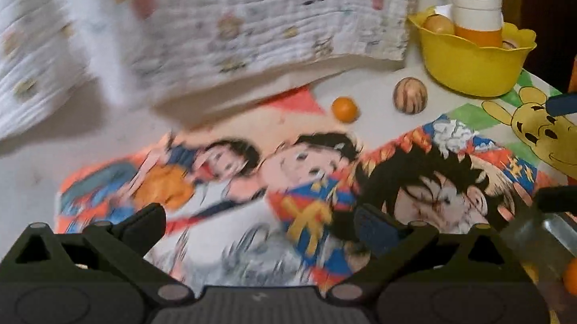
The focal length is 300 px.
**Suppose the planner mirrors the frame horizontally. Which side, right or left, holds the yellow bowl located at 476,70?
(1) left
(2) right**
(1) left

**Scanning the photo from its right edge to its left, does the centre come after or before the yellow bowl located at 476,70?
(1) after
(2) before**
(1) after

